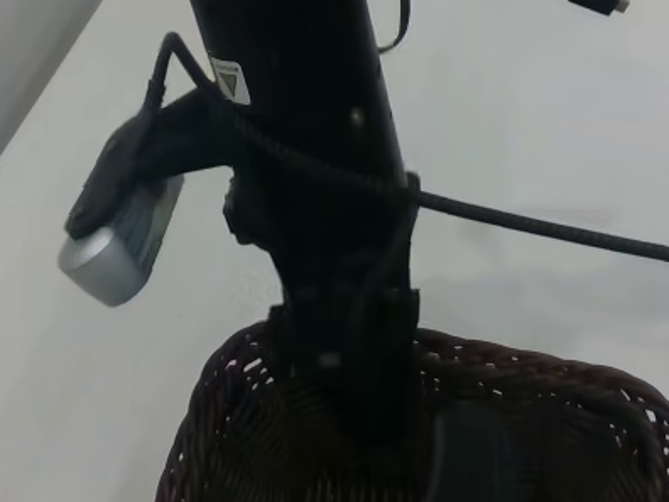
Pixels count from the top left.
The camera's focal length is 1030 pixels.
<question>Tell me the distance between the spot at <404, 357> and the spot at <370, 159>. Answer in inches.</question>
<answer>around 5 inches</answer>
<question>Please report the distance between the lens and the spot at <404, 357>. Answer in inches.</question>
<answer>around 19 inches</answer>
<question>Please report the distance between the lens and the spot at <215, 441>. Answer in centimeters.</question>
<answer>around 48 centimeters</answer>
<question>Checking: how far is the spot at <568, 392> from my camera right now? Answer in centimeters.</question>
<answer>around 45 centimeters</answer>
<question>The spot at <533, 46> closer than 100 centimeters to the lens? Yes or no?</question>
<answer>yes</answer>
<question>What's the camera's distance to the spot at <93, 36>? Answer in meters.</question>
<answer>around 0.90 meters</answer>
